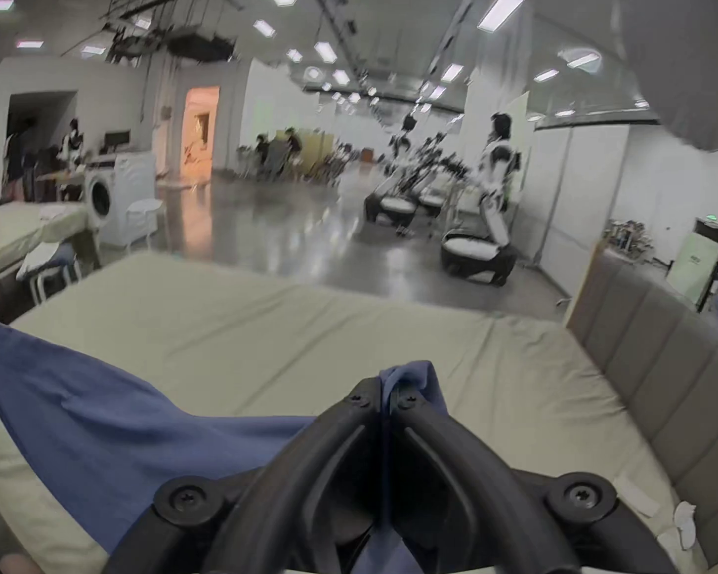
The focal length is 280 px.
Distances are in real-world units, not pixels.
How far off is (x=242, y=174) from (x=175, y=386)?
7346mm

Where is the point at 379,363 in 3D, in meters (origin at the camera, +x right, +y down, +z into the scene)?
(0.052, 0.200, 0.718)

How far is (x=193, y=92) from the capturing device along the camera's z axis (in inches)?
228.16

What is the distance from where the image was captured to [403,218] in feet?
12.487

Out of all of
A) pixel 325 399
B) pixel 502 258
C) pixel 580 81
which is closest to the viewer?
pixel 325 399

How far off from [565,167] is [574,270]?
1266 mm

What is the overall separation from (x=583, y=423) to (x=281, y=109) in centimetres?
927.5

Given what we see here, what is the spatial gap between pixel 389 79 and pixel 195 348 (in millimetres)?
9279

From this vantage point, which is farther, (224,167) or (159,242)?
(224,167)

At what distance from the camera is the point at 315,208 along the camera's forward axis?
4450 mm

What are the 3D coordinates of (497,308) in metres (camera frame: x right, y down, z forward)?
(1.125, 0.194, 2.106)

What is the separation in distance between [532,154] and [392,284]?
10.078ft

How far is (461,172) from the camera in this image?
2.084 m

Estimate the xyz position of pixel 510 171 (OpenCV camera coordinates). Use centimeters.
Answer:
(130.0, -98.5, 204.7)

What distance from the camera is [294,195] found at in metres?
5.190

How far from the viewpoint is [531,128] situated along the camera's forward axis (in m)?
3.219

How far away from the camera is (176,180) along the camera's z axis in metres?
5.565

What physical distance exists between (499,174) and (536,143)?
2085mm

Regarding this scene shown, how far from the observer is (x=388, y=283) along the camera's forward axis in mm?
2329

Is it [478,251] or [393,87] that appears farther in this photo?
[393,87]

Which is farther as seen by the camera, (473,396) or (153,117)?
(153,117)

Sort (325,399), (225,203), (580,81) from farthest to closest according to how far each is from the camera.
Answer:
(580,81)
(225,203)
(325,399)

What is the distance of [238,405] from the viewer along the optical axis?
0.530 m
